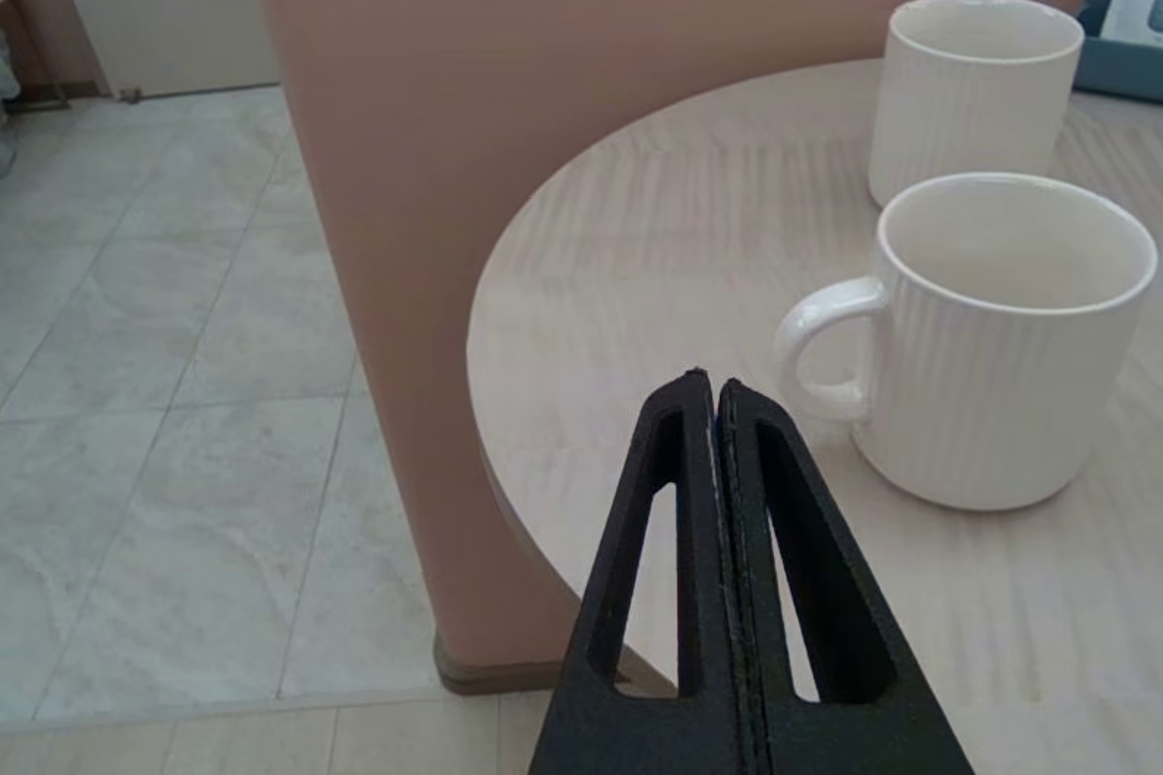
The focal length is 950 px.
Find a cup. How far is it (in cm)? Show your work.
Location: (970, 91)
Endpoints: (877, 90), (1061, 120)
Size in the image = sqrt((1061 - 877)^2 + (120 - 90)^2) = 186 px
Real size ≈ 8.8 cm
Distance from the camera = focal length * real size / size in the image = 950 * 8.8 / 186 = 44.9 cm
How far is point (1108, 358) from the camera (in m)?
0.30
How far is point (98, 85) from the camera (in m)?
2.29
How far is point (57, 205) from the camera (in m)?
1.81
